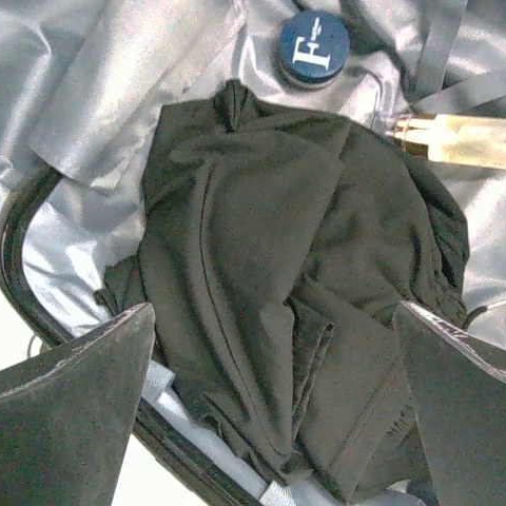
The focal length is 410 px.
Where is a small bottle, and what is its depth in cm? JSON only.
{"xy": [464, 141], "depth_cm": 32.5}
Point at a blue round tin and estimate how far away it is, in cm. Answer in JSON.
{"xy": [313, 44], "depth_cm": 36.7}
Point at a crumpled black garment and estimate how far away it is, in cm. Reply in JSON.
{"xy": [285, 274], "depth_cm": 27.8}
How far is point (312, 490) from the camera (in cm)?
27.9
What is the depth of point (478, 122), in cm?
32.1
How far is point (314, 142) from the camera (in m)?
0.321
